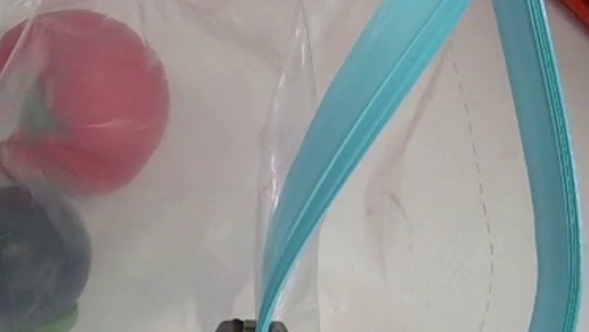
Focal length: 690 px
**Question:** Who is nearer to the camera, the point at [448, 81] or the purple ball at [10, 255]? Answer in JSON.
**Answer:** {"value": "purple ball at [10, 255]"}

**Question:** please estimate depth for the bag at [187, 57]
Use mm. A rough figure will do. Answer in JSON.
**Answer:** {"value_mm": 381}

**Question:** Is the tomato at [75, 100] out past 200 mm from the camera? Answer in JSON.
**Answer:** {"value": true}

